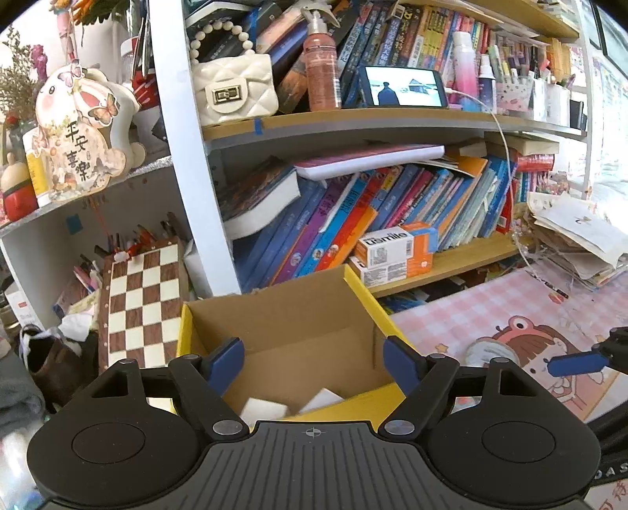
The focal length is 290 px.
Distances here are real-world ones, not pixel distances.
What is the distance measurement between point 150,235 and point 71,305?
0.24 m

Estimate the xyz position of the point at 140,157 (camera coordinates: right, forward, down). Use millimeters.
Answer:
(-227, 313, -148)

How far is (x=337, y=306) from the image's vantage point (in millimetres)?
442

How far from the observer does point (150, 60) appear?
0.877 feet

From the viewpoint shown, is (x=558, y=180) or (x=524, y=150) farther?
(x=558, y=180)

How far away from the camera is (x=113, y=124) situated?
0.24 meters

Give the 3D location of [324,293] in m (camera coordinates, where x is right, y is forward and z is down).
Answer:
(0.014, 0.423, 0.032)

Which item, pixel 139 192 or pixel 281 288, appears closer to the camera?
pixel 281 288

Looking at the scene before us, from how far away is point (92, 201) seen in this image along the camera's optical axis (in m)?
0.52

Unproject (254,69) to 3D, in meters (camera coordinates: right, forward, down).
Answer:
(-0.071, 0.285, -0.241)

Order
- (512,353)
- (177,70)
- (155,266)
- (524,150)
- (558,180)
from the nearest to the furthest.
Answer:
(177,70) → (512,353) → (155,266) → (524,150) → (558,180)

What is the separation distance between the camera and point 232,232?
39.8 centimetres

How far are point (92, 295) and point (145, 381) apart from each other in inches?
20.92

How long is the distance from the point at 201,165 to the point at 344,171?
0.17 m

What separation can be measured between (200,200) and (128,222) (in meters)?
0.39

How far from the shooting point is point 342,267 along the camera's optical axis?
0.41 meters

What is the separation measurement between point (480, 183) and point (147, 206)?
2.389ft

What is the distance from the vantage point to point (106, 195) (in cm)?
52.9

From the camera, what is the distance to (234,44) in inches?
10.97

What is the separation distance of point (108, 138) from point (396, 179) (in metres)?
0.44

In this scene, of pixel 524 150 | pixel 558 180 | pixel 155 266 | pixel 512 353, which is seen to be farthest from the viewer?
pixel 558 180

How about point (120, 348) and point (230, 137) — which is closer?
point (120, 348)

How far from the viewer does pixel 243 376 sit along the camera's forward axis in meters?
0.40
